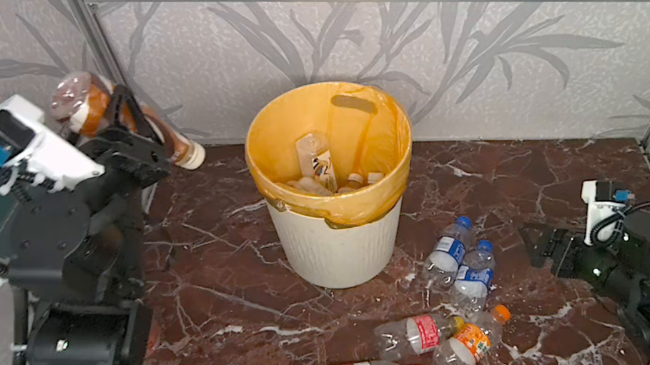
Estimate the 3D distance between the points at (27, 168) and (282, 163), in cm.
54.1
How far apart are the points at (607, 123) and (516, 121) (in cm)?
21.5
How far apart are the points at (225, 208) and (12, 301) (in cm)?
70.5
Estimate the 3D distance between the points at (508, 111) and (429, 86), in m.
0.203
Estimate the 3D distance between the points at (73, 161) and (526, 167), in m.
0.947
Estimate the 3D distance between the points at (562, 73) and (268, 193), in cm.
71.2
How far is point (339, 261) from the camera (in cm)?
90.5
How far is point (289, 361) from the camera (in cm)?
90.5
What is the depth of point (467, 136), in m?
1.258
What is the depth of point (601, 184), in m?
0.722
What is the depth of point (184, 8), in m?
1.007
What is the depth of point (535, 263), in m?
0.735
